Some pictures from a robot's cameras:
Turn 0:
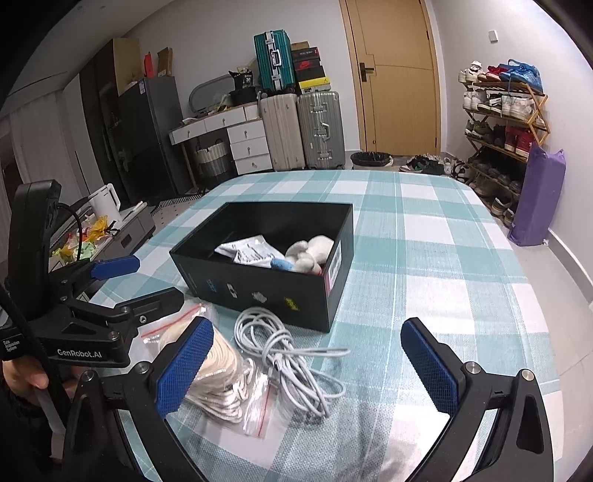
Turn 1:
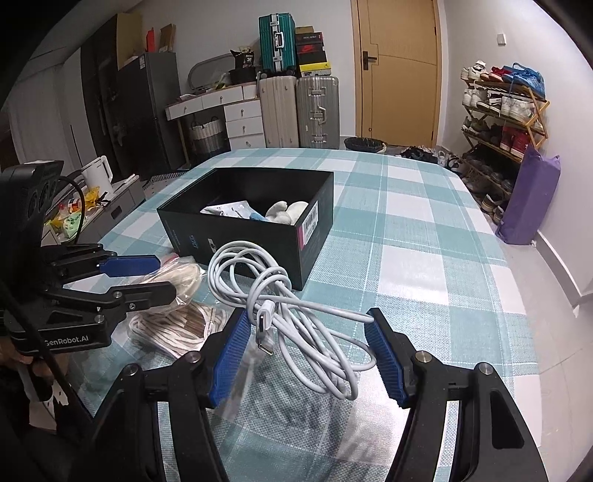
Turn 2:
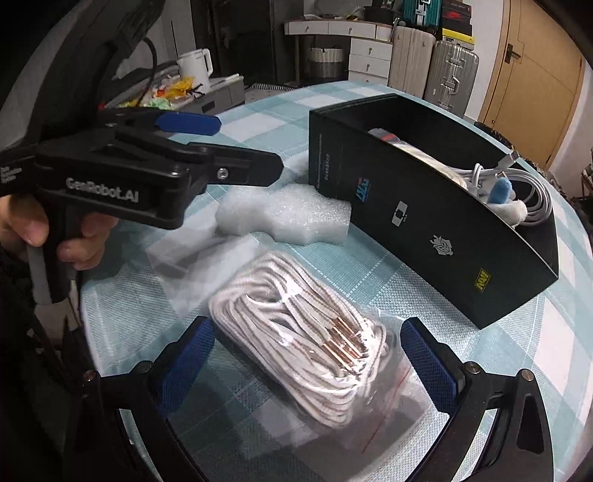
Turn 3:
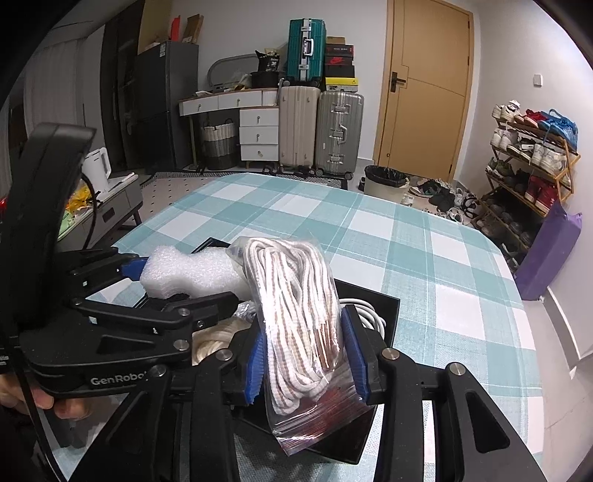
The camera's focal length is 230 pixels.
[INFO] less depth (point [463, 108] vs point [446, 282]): point [446, 282]
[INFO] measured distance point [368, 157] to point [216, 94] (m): 1.6
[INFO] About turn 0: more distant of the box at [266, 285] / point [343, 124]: point [343, 124]
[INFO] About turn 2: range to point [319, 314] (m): 0.1
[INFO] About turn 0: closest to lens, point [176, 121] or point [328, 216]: point [328, 216]
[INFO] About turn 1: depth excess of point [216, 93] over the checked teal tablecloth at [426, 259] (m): 1.3
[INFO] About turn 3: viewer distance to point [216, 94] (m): 1.5
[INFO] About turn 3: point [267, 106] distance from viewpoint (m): 1.5
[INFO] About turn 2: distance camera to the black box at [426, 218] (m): 0.1
